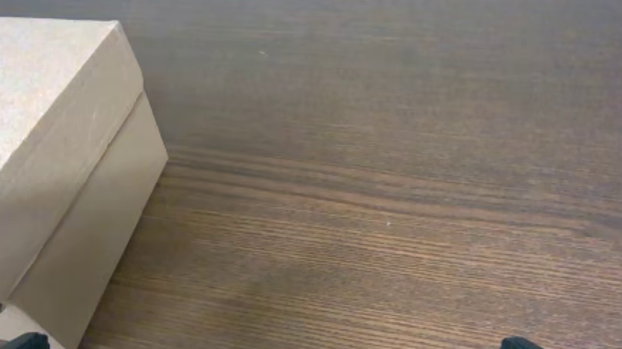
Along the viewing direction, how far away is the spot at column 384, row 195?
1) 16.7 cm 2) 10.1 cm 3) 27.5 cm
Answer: 3
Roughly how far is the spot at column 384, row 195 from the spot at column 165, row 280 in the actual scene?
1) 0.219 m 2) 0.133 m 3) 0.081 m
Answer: 2
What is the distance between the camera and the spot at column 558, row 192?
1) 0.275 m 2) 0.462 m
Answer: 1
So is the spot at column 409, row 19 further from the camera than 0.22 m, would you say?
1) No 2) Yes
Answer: 2
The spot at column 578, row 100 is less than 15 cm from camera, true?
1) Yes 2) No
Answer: 2
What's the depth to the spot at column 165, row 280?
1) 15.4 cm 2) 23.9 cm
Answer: 2
